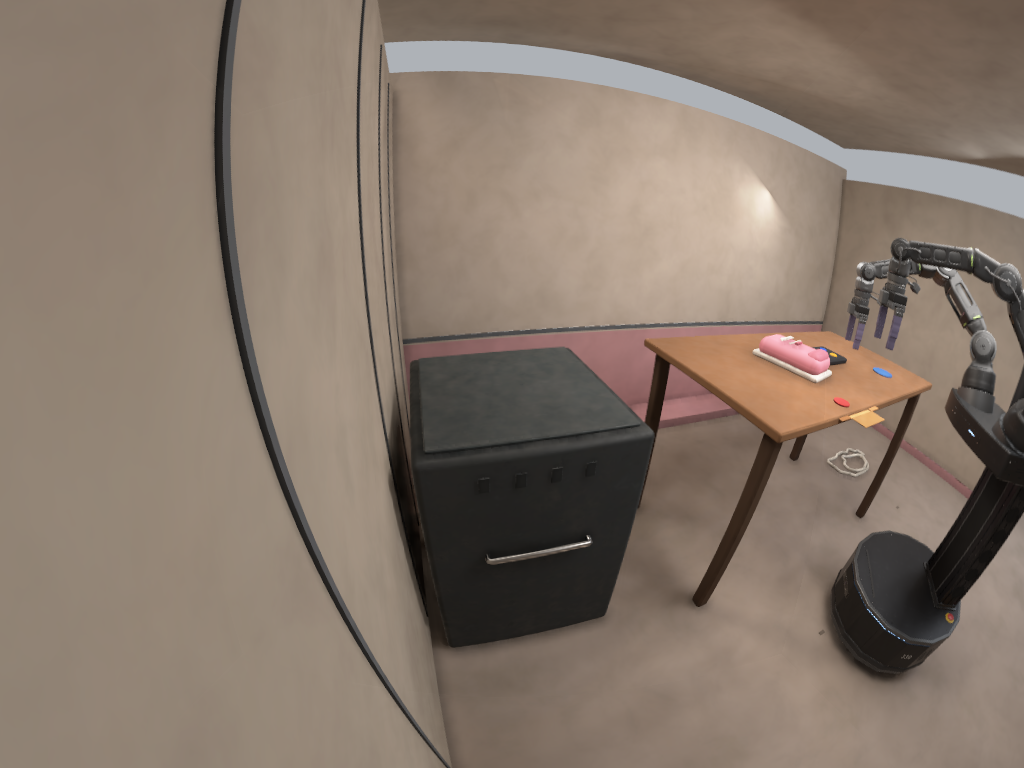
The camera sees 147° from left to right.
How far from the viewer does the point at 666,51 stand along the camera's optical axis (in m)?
1.434

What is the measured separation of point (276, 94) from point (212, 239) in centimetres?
15.3

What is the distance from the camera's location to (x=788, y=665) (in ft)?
2.917

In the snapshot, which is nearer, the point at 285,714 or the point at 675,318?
the point at 285,714

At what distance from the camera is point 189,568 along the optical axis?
0.107 meters

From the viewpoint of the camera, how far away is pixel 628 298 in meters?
2.172

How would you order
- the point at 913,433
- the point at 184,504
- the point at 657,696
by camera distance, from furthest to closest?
the point at 913,433
the point at 657,696
the point at 184,504

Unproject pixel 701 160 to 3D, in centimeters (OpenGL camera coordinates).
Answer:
(111.0, 130.9, -189.8)

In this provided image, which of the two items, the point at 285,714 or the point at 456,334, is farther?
the point at 456,334

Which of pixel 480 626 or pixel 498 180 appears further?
pixel 498 180

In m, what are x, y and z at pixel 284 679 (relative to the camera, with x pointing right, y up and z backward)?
(-0.126, -0.163, -0.152)

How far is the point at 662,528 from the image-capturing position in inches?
62.42

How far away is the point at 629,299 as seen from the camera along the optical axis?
2.176 meters

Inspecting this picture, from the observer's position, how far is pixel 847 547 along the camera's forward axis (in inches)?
51.24

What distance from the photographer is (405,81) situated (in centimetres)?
143.1

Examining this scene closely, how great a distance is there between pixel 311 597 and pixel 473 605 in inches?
35.12

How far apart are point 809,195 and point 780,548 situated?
8.123 feet

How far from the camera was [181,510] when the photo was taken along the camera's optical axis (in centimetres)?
11.1

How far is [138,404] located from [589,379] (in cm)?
105.8

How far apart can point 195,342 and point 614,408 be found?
898 millimetres

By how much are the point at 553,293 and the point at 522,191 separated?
0.560 metres

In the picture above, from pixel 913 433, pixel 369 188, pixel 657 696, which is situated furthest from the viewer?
pixel 913 433

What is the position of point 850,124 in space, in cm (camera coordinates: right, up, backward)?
(231.4, 177.4, -159.6)
